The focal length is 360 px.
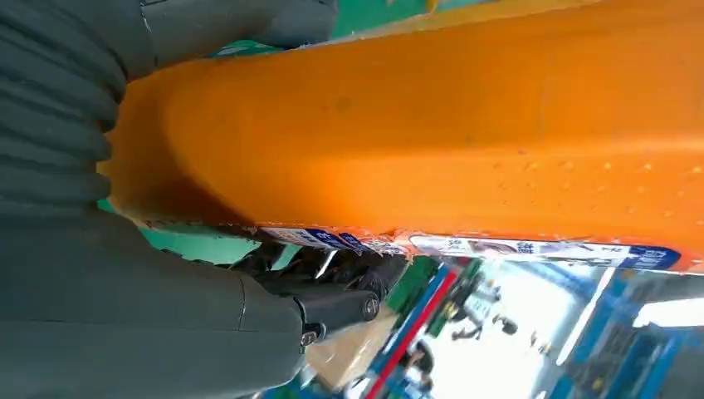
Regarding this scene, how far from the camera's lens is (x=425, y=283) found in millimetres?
2267

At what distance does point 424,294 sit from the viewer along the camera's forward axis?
2214mm

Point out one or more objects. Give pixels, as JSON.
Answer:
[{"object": "bottle", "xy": [465, 116]}]

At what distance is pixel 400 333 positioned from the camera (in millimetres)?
2239
